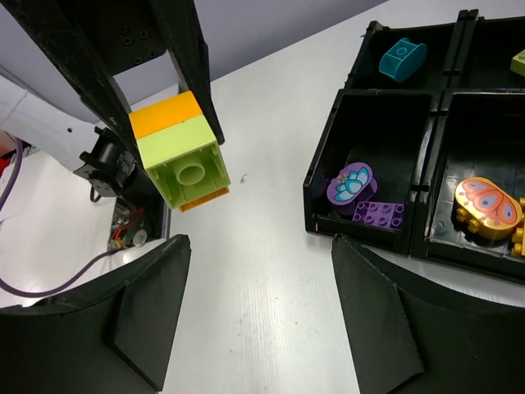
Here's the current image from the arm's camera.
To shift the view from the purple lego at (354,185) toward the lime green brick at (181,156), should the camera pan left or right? Left
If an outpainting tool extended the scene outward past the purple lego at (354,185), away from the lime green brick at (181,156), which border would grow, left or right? Right
